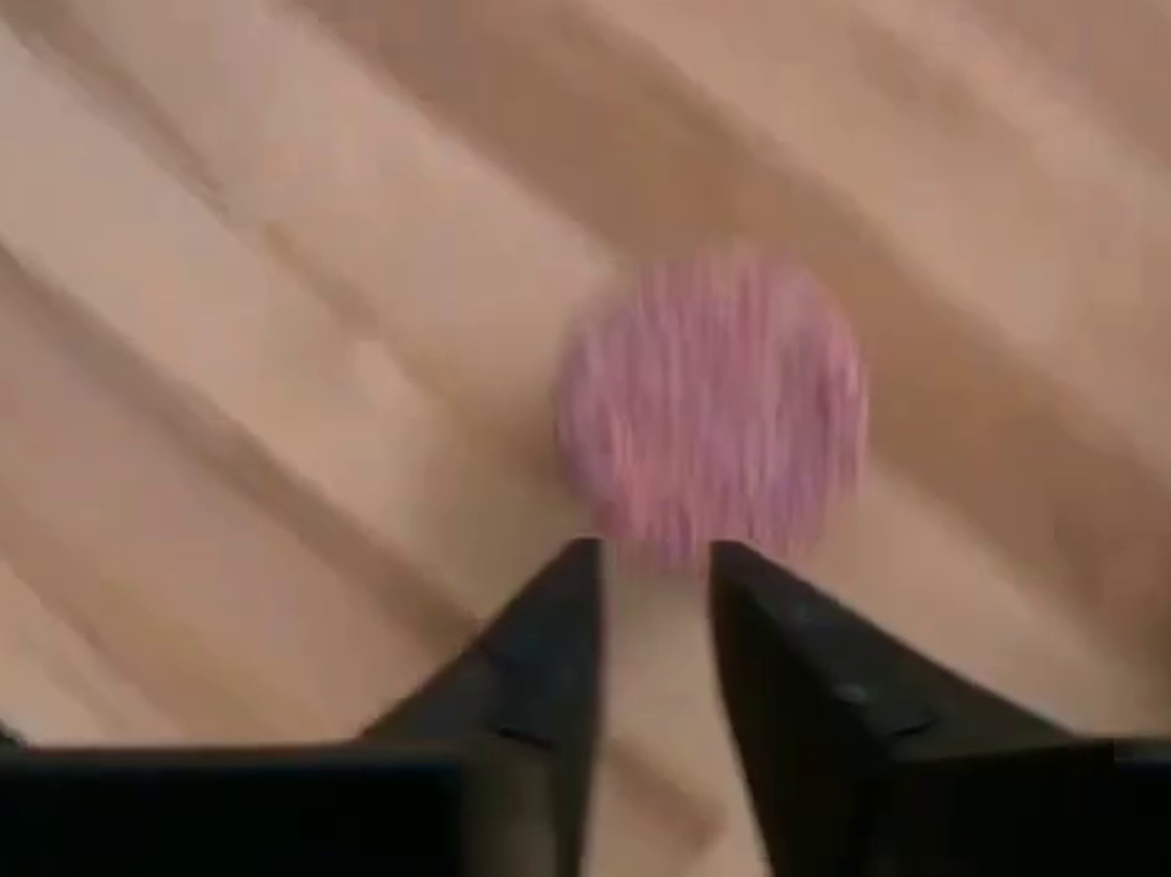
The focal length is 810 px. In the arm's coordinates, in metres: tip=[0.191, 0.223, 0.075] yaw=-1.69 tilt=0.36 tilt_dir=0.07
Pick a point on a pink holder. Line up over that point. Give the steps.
Pink holder: pixel (709, 411)
Spot straight below the gripper: (667, 532)
Error right in the image ≈ 0.007 m
Error up in the image ≈ 0.023 m
Image right, in the arm's axes = (cos(yaw), sin(yaw)) = (cos(-1.69), sin(-1.69)) = (-0.119, -0.993)
Image up, in the arm's axes = (-sin(yaw), cos(yaw)) = (0.993, -0.119)
Move = error right × image right + error up × image up = 0.007 × (-0.119, -0.993) + 0.023 × (0.993, -0.119) = (0.022, -0.010) m
Target = tip + move = (0.191, 0.223) + (0.022, -0.010) = (0.213, 0.213) m
Distance to move = √(0.022² + (-0.010)²) = 0.024 m
Lined up before moving (within 0.02 m)? 0.024 ≥ 0.02, so no
